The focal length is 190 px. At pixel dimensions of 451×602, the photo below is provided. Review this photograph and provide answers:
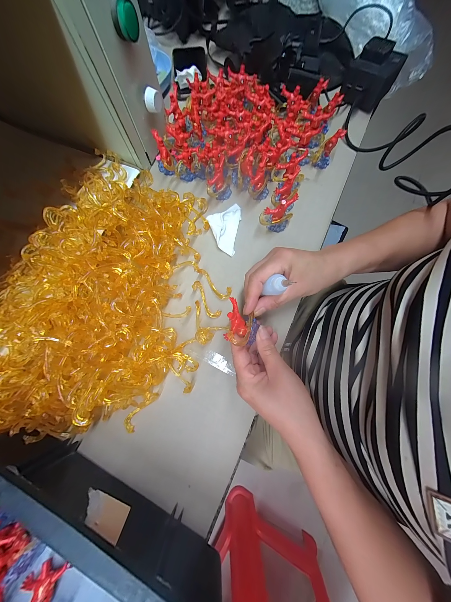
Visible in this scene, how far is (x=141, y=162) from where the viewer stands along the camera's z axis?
31.7 cm

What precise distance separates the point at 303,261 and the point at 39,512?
12.59 inches

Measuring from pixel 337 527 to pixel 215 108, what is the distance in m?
0.562

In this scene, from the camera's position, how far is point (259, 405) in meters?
0.194

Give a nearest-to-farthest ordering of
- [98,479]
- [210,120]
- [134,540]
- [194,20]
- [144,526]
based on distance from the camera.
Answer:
1. [134,540]
2. [144,526]
3. [98,479]
4. [210,120]
5. [194,20]

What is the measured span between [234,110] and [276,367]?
40.8 cm

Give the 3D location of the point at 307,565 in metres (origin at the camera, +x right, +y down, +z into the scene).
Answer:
(0.292, 0.947, 0.686)

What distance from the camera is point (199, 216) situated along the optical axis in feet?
1.013

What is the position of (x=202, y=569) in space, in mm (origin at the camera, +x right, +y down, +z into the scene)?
(-22, 248, 177)

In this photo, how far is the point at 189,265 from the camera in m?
0.293

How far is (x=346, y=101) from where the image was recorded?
1.198ft

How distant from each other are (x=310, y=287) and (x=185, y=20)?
63.3 centimetres

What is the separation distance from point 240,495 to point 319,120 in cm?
122.6

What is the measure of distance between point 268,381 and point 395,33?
2.269ft

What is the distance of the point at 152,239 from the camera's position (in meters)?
0.270

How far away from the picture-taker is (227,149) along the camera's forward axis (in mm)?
304

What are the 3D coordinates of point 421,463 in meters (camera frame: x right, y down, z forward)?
(0.139, 0.114, 0.136)

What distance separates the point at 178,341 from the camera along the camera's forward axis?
265 millimetres

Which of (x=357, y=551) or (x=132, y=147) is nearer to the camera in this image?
(x=357, y=551)

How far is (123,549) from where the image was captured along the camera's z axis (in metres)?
0.152

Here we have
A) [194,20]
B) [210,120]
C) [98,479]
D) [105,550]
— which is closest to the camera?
[105,550]

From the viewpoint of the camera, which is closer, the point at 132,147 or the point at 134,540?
the point at 134,540

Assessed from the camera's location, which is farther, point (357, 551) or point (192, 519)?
point (192, 519)
